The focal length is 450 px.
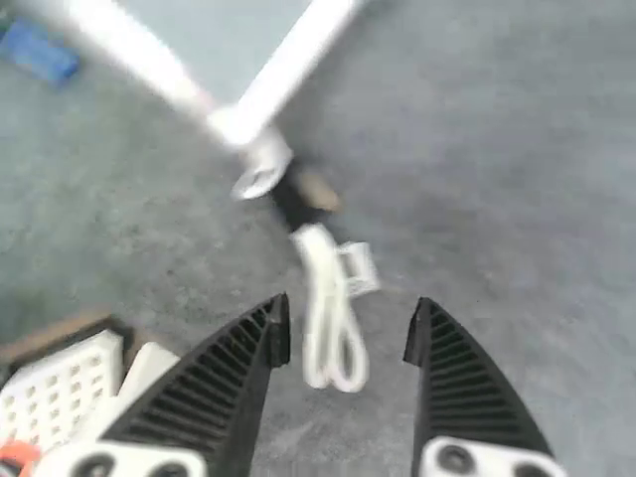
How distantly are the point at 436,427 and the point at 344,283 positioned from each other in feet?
0.476

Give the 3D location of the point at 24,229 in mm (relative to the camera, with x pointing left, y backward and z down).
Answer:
(139, -206, -5)

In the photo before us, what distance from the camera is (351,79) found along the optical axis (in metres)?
0.219

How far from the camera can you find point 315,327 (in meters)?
0.231

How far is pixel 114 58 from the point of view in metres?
0.198

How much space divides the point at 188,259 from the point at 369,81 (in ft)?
0.410

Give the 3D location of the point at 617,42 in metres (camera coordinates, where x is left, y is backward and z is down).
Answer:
(-0.155, -0.239, -0.105)

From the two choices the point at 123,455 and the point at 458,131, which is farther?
the point at 458,131

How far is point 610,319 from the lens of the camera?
270 millimetres

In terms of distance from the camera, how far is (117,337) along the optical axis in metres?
0.223

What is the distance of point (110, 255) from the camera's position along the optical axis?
21.5 cm

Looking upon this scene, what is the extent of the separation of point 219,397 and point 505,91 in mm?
211

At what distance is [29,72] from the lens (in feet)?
0.637

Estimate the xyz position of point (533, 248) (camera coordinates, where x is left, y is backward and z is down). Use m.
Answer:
(-0.115, -0.251, 0.005)

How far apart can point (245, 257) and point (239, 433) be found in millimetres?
140

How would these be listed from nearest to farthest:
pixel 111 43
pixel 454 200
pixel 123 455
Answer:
pixel 123 455, pixel 111 43, pixel 454 200

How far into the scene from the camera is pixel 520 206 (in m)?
0.245

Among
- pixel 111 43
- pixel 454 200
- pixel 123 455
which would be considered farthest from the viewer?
pixel 454 200

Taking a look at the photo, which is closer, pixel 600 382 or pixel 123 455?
pixel 123 455

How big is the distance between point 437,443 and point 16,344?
0.722 feet

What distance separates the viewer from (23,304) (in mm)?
213

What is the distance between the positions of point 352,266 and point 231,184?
74 mm

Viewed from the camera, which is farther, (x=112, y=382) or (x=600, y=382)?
(x=600, y=382)
